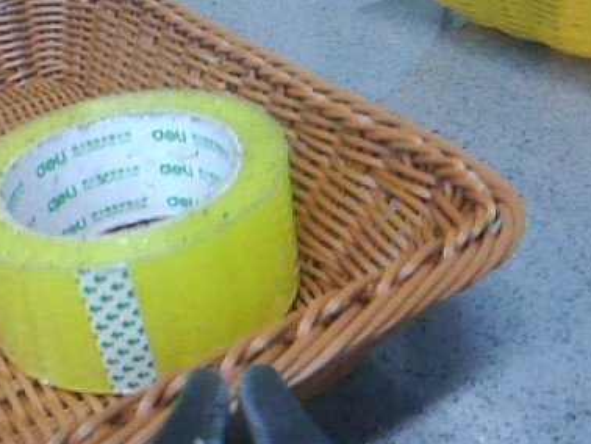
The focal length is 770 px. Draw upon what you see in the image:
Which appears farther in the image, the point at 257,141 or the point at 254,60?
the point at 254,60

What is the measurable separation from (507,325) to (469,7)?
25.3 cm

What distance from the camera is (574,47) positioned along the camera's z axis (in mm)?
427

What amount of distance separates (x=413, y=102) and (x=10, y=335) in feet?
0.862

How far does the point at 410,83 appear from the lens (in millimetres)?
438

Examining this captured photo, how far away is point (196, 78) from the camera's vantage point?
33.7 cm

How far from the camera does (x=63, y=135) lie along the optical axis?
0.271 metres

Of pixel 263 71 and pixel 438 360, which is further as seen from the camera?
pixel 263 71

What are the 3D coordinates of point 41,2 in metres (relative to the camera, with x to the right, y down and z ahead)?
(-0.141, -0.122, 0.422)

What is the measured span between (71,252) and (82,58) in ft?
0.788

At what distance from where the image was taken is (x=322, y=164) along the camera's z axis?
280mm

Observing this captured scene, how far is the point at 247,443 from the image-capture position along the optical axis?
9.0 cm

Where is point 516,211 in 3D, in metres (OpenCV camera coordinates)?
(0.061, -0.003, 0.221)

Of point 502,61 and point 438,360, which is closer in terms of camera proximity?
point 438,360

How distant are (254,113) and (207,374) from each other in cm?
17.1

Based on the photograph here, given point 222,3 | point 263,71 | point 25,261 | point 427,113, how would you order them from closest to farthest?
point 25,261 → point 263,71 → point 427,113 → point 222,3

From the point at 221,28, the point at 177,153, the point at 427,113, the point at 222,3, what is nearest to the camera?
the point at 177,153

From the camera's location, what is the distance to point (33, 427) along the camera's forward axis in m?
0.229

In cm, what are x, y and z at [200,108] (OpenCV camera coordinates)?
(-3.4, -4.0, 27.3)

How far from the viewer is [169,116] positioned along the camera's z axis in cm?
27.4

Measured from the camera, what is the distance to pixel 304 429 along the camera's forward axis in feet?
0.291

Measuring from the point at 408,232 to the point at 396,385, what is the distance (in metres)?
0.051

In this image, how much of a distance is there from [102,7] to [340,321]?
27.7 cm
